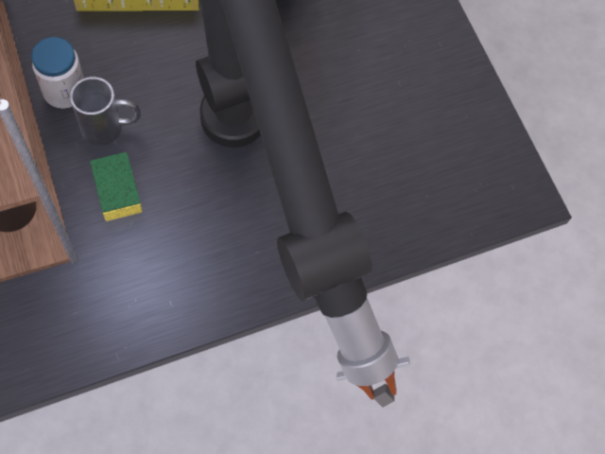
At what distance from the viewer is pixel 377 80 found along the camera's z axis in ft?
5.220

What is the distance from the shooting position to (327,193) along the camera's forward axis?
1.114 meters

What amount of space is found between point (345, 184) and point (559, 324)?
0.920 metres

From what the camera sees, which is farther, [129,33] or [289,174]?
[129,33]

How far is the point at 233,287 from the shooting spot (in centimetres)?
143.7

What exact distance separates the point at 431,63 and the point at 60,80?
61.5 centimetres

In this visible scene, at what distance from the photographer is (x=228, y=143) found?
1.510 metres

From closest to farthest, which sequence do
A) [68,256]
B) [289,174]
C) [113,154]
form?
[289,174] < [68,256] < [113,154]

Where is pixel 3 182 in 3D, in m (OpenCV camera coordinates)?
(-0.385, -0.058, 1.218)

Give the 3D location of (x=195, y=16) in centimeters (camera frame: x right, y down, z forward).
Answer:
(-18.3, -36.0, 161.9)

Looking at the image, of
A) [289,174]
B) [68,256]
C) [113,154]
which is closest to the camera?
[289,174]

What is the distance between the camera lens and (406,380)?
7.000ft

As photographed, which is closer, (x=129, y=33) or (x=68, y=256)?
(x=68, y=256)

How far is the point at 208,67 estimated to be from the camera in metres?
1.384

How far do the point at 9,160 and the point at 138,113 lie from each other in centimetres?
28.7

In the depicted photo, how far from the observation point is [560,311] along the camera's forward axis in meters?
2.219

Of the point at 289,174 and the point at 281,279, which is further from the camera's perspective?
the point at 281,279

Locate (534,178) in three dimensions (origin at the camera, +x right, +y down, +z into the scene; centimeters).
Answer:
(37.7, -7.9, 153.8)

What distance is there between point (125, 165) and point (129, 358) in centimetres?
29.9

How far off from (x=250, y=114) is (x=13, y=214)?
39.2 centimetres

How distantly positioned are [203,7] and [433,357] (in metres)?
1.143

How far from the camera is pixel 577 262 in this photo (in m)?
2.269

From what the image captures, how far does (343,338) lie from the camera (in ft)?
3.829
